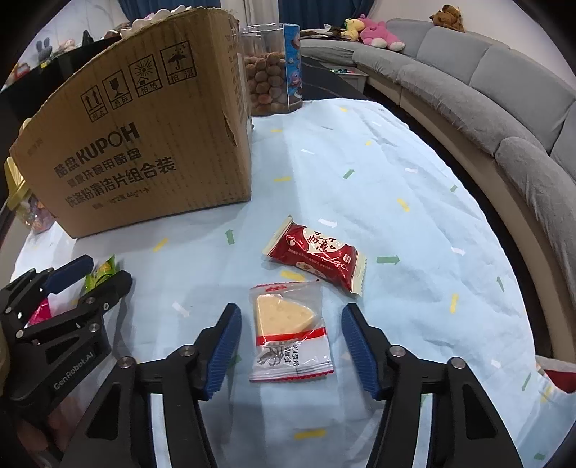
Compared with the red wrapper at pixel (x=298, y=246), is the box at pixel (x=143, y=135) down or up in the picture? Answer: Up
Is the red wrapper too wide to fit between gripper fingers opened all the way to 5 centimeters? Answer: Nope
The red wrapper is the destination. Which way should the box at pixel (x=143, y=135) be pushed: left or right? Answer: Right
